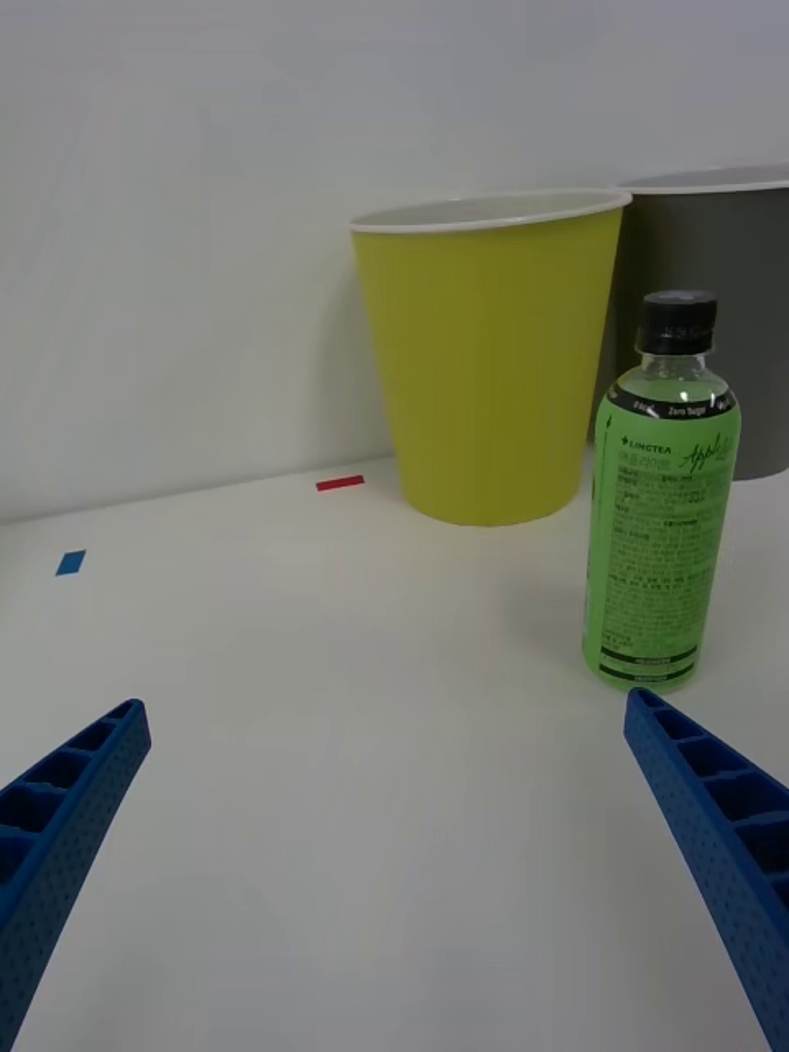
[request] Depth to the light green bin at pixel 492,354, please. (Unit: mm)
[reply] It's roughly 442 mm from the lens.
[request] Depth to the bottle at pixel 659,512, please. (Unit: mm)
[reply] It's roughly 294 mm from the lens.
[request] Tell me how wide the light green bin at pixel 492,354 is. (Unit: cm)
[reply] About 16.8 cm across.
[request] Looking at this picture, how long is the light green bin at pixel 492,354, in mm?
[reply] I'd say 282 mm.
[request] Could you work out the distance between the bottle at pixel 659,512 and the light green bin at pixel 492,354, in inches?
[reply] Around 7.6 in, point to point.
